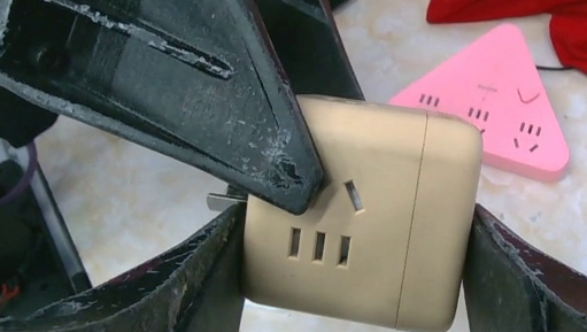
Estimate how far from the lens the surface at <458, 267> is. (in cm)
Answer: Estimated at 12.2 cm.
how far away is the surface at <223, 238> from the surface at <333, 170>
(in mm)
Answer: Close to 31 mm.
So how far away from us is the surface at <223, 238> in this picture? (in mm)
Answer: 124 mm or so.
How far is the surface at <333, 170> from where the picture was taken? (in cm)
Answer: 12.2 cm from the camera.
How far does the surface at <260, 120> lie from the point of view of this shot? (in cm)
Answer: The camera is 11.9 cm from the surface at <260, 120>.
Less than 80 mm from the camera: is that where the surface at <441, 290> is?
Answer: nope
